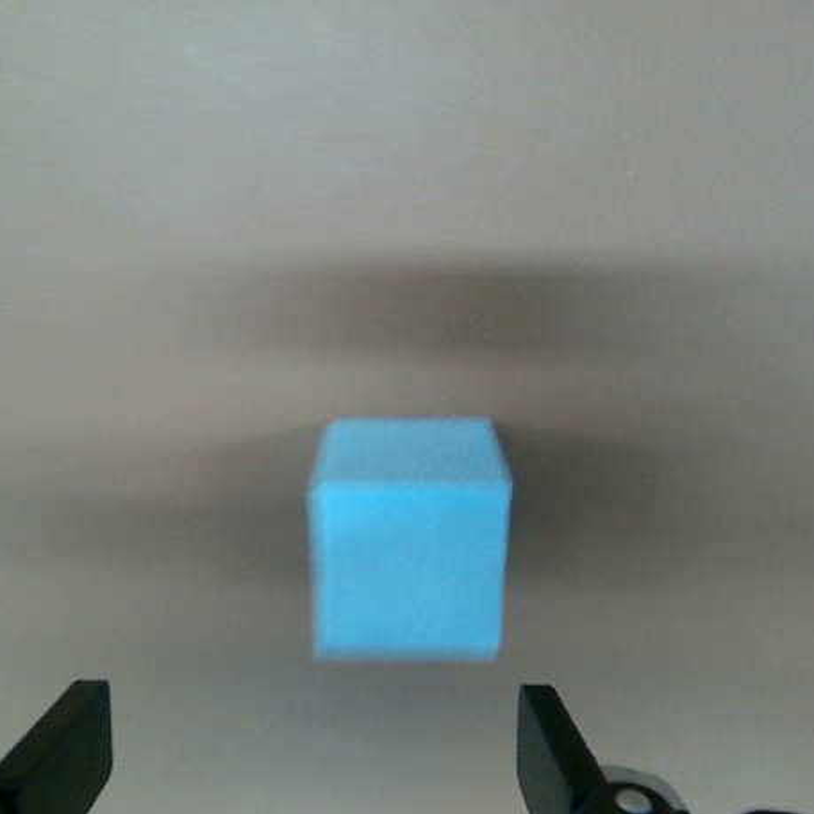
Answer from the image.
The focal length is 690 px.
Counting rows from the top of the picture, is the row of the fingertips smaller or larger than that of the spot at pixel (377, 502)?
Larger
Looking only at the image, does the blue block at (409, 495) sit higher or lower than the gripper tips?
Higher
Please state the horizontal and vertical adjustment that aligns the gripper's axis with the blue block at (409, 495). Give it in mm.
Right by 24 mm and up by 42 mm
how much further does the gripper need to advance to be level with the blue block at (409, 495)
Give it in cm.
3.8 cm
